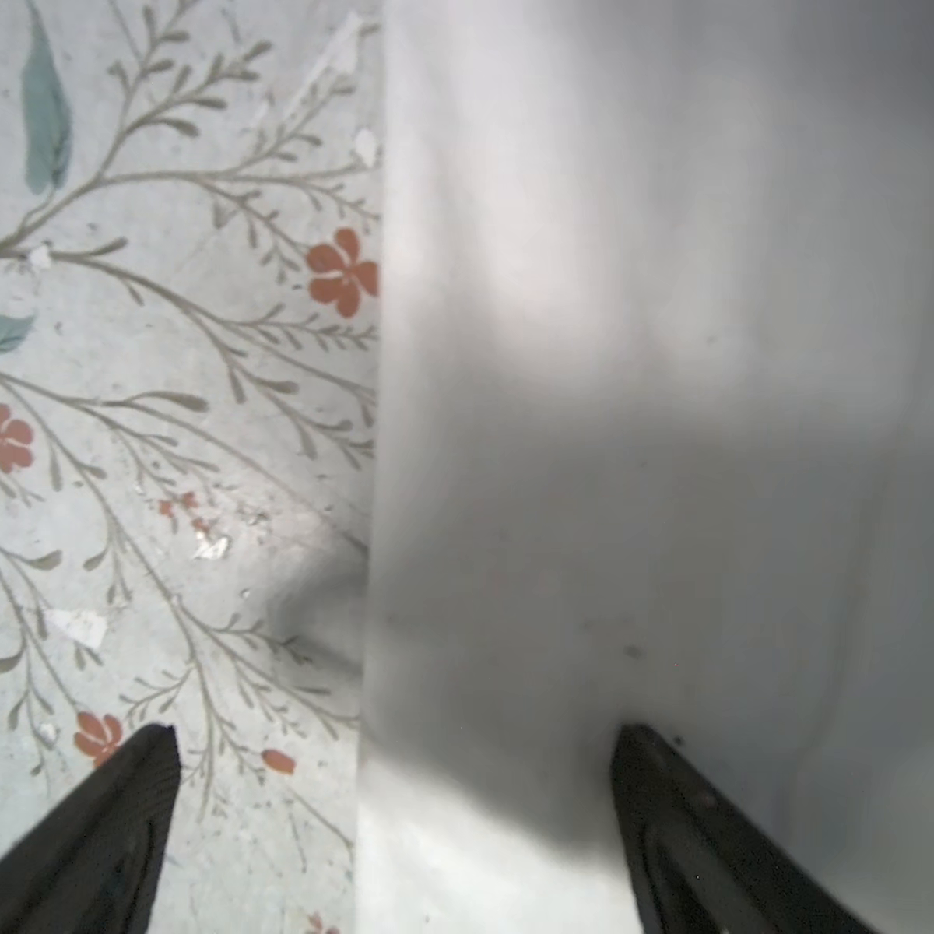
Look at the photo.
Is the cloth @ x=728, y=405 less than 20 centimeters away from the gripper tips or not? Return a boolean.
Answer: True
